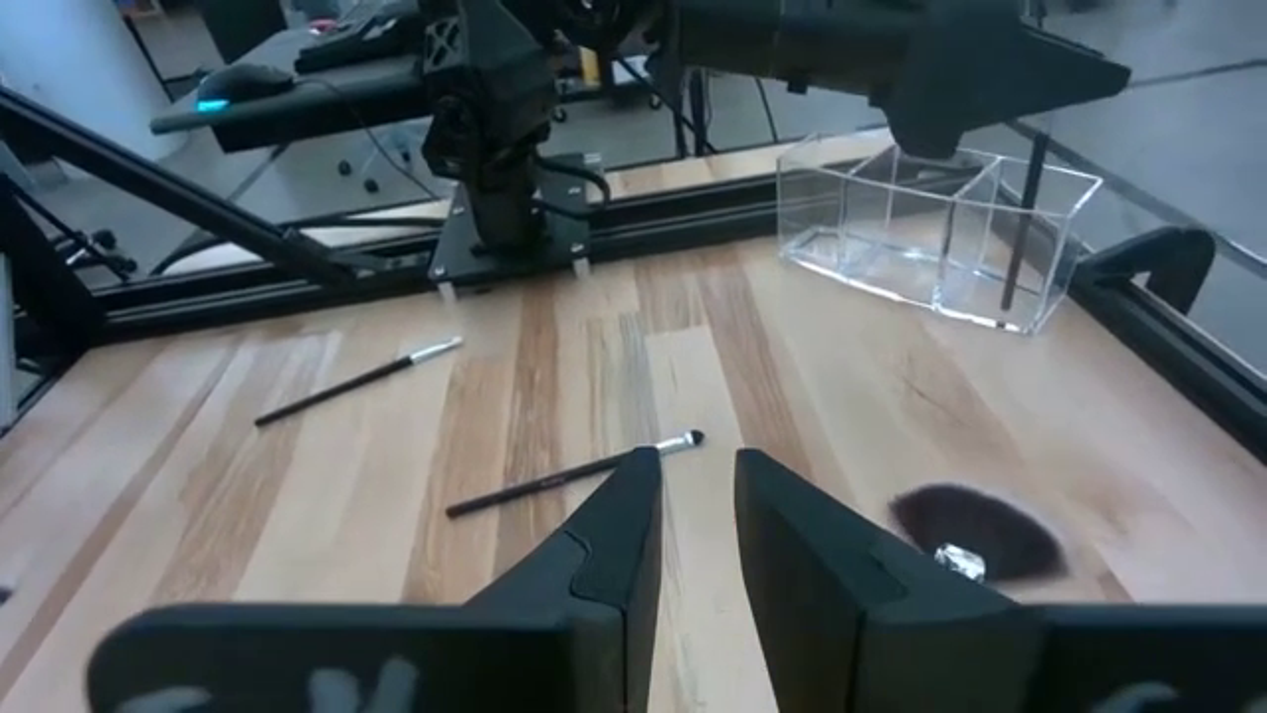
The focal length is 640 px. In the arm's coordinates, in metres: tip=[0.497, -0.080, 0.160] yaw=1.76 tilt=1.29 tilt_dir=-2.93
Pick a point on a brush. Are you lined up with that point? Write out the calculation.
Brush: pixel (971, 527)
Where the gripper would land if lowered straight down: below the picture
Gap right in the picture: about 0.124 m
Gap up in the picture: about 0.107 m
Picture right, in the arm's axes = (cos(yaw), sin(yaw)) = (cos(1.76), sin(1.76)) = (-0.188, 0.982)
Picture up, in the arm's axes = (-sin(yaw), cos(yaw)) = (-0.982, -0.188)
Move = gap right * picture right + gap up * picture up = 0.124 * (-0.188, 0.982) + 0.107 * (-0.982, -0.188) = (-0.128, 0.102) m
Target = tip + move = (0.497, -0.080) + (-0.128, 0.102) = (0.369, 0.022) m
Distance to move = sqrt((-0.128)^2 + 0.102^2) = 0.164 m
Lined up (within 0.02 m)? 0.164 >= 0.02, so no
